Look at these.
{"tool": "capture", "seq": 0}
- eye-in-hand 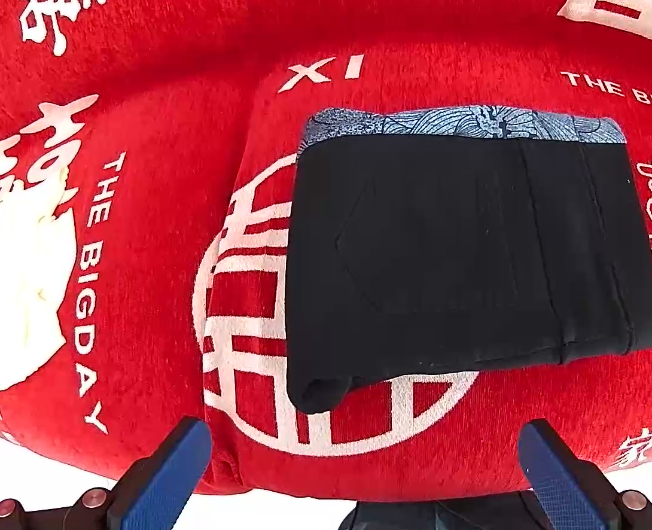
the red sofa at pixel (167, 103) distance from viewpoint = 16.9 inches
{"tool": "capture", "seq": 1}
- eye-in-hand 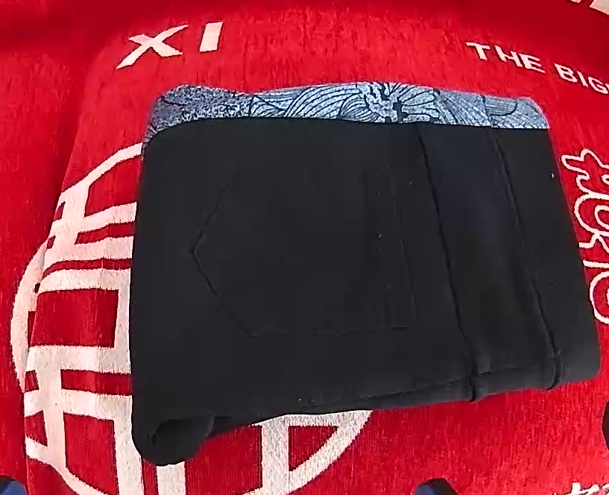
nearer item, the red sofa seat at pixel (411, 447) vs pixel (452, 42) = the red sofa seat at pixel (411, 447)
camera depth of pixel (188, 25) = 16.7 inches
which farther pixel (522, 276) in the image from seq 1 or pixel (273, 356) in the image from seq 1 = pixel (522, 276) in the image from seq 1
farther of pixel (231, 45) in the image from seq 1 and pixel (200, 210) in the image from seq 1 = pixel (231, 45) in the image from seq 1
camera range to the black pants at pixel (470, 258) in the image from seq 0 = 8.8 inches
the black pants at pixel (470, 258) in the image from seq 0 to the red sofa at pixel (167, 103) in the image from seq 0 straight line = 16.7 inches
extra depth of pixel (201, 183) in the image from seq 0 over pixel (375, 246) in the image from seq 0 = 5.9 inches
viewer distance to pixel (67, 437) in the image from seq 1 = 10.3 inches
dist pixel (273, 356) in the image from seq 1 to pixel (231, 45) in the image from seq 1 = 12.4 inches
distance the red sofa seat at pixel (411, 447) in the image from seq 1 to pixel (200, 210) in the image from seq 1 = 7.9 inches
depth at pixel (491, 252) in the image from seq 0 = 8.8 inches
